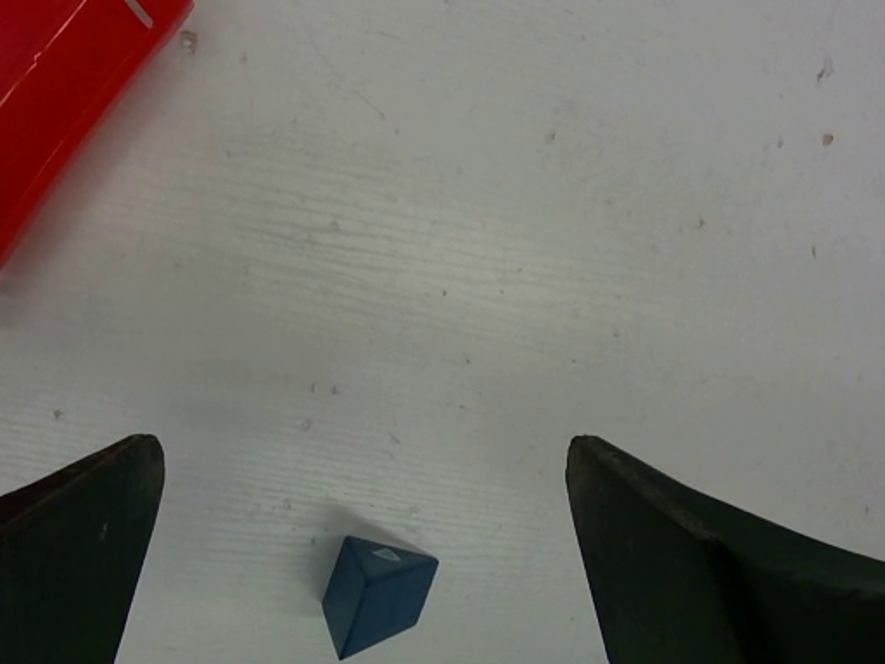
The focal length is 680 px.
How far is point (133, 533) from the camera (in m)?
0.134
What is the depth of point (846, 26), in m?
0.277
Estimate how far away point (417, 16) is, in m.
0.235
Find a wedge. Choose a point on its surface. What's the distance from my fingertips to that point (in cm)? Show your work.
Where the fingertips would meet: pixel (357, 483), depth ≈ 14.8 cm
Wedge: pixel (377, 595), depth ≈ 22.9 cm
Ahead = object depth − fingertip depth = 22.9 − 14.8 = 8.1 cm
Right of the fingertips ≈ 0.2 cm
Down from the fingertips ≈ 5.2 cm
Distance = √(ahead² + right² + down²) = √(8.1² + 0.2² + 5.2²) = 9.6 cm
